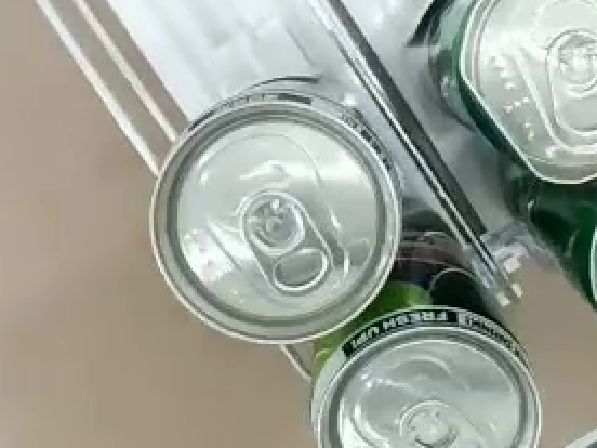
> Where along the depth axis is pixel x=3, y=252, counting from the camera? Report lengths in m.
It's 0.325 m away.
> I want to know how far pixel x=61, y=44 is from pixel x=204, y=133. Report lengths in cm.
That's roughly 16.7 cm.
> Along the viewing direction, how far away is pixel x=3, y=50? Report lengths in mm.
Close to 305 mm.
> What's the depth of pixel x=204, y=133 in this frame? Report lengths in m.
I'd estimate 0.166 m.
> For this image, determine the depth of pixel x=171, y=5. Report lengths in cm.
Estimated at 29.2 cm.
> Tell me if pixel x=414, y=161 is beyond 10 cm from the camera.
yes
